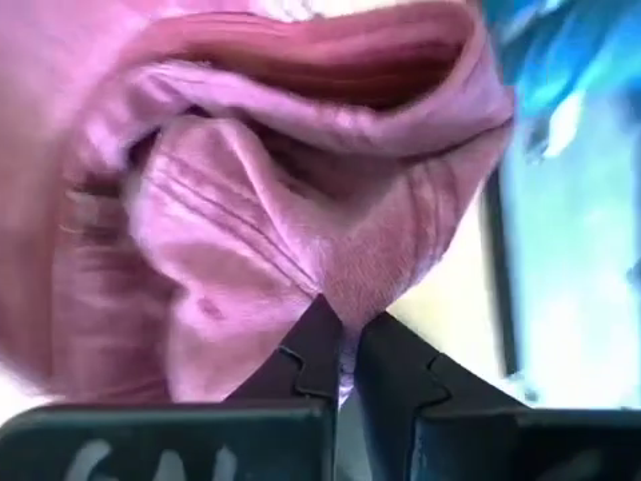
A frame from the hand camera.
Prompt: How far back from the lens is point [350, 346] (metres)? Reply in plain English.
Response: In this image, the depth of point [350, 346] is roughly 0.092 m.

Prompt: How far back from the lens is point [303, 218] (metres)? Reply in plain English.
Response: In this image, the depth of point [303, 218] is roughly 0.113 m.

Prompt: How far back from the lens is point [393, 376] (metres)? Reply in plain English.
Response: In this image, the depth of point [393, 376] is roughly 0.070 m.

